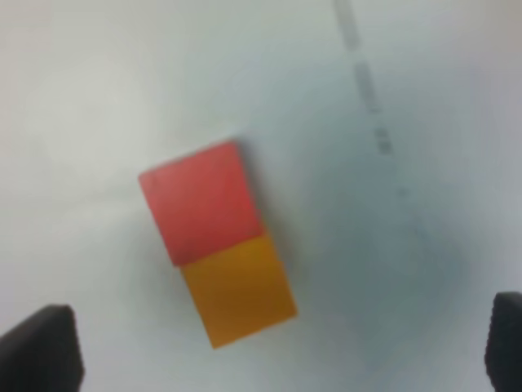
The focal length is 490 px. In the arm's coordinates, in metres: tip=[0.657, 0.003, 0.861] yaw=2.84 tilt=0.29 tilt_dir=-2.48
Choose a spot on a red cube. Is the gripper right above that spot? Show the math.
Red cube: at (203, 200)
Where the gripper would land: (237, 244)
Gap right in the image ~ -0.013 m
Gap up in the image ~ 0.018 m
Image right, in the arm's axes = (cos(yaw), sin(yaw)) = (cos(2.84), sin(2.84)) = (-0.955, 0.297)
Image up, in the arm's axes = (-sin(yaw), cos(yaw)) = (-0.297, -0.955)
Move = gap right * image right + gap up * image up = -0.013 * (-0.955, 0.297) + 0.018 * (-0.297, -0.955) = (0.007, -0.021) m
Target = tip + move = (0.657, 0.003) + (0.007, -0.021) = (0.664, -0.018) m
Distance to move = sqrt(0.007**2 + (-0.021)**2) = 0.022 m
Lined up (within 0.02 m)? 0.022 >= 0.02, so no
